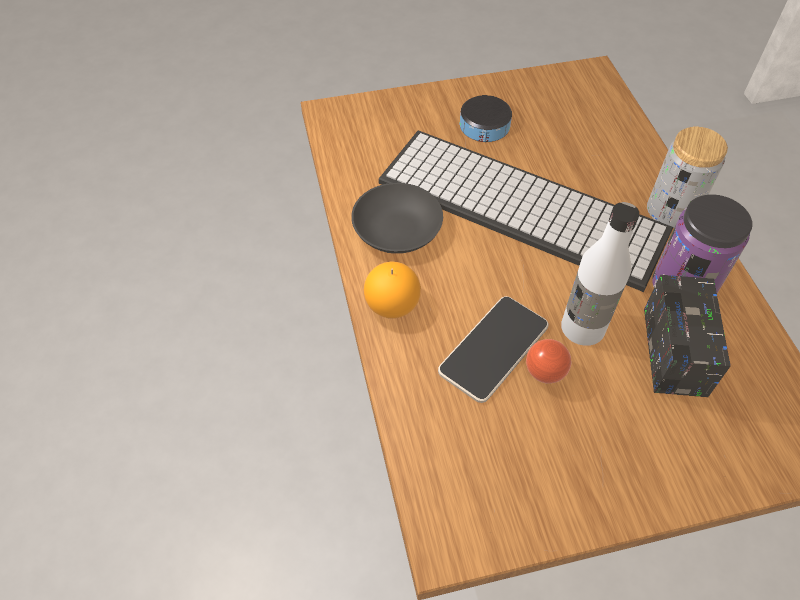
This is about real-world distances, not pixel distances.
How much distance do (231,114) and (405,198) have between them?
1324 mm

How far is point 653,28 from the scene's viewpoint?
2.520 metres

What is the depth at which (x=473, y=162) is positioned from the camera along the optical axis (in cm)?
116.6

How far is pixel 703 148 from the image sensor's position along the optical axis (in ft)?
3.288

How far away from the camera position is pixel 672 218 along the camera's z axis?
108.2 centimetres

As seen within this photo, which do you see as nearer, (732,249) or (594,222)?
(732,249)

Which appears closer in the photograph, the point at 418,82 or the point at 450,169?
the point at 450,169

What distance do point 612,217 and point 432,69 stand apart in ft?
5.618

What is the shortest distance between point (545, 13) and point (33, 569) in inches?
89.51

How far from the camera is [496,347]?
0.971 m

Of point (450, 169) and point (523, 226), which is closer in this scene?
point (523, 226)

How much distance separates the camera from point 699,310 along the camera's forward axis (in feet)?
3.015

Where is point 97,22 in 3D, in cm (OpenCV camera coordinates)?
(-105.0, -96.3, 253.8)

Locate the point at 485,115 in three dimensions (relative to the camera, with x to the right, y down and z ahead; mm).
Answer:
(140, -303, 1201)

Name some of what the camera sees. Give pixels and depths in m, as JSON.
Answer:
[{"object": "bowl", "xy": [397, 217], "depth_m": 1.111}, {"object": "can", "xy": [485, 118], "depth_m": 1.196}]

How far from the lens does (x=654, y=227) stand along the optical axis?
3.553ft

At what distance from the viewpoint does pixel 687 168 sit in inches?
39.63

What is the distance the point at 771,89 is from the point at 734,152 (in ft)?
0.910
